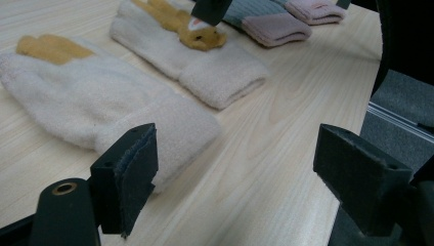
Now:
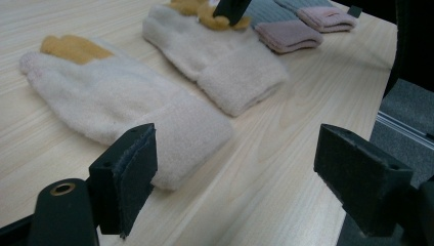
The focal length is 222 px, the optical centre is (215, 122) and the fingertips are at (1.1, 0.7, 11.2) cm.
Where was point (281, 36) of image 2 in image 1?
[269, 29]
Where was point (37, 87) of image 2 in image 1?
[12, 90]
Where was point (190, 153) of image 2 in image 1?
[175, 153]
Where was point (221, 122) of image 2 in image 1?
[207, 120]
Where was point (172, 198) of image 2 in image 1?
[158, 201]
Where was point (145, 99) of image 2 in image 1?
[127, 99]
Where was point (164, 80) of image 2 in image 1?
[148, 78]
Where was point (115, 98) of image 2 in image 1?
[94, 99]
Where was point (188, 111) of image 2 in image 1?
[173, 109]
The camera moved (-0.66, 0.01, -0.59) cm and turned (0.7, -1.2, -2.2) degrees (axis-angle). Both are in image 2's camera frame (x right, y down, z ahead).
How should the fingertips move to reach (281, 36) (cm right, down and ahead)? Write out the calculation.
Match in image 1: (269, 29)
Lens distortion: small
Corrected for the turn = (269, 29) rotated by (-0.7, 1.2, 2.2) degrees = (277, 34)
Shift in x = 277 - 281 = -4 px, too small to triangulate
Estimated depth ≈ 26.1 cm
Right of the camera = (x - centre x) * depth / focal length = (281 - 215) * 26.1 / 222 = 7.8 cm
Down from the camera = (y - centre y) * depth / focal length = (36 - 122) * 26.1 / 222 = -10.1 cm
Offset = (right, down, depth) - fingertips = (7.8, -10.1, 26.1) - (1.1, 0.7, 11.2) = (6.7, -10.8, 14.9) cm
Would closing now pinch that exact spot? no
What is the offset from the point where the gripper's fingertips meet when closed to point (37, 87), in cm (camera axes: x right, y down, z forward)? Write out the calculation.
Match in image 1: (12, 90)
Lens distortion: small
Corrected for the turn = (12, 90) rotated by (-0.7, 1.2, 2.2) degrees = (22, 86)
Shift in x = 22 - 37 = -15 px
Pixels from centre = 22 - 215 = -193 px
Depth = (focal length * move right - pixels from centre * move ahead) / shift = (222 * (-0.66) - (-193) * (-0.59)) / (-15) = (-146.52 - 113.87) / (-15) = -260.39 / (-15) = 17.4 cm
Right of the camera ≈ -14.1 cm
Down from the camera ≈ -2.8 cm
Offset = (right, down, depth) - fingertips = (-14.1, -2.8, 17.4) - (1.1, 0.7, 11.2) = (-15.2, -3.5, 6.2) cm
Would closing now pinch that exact spot? no
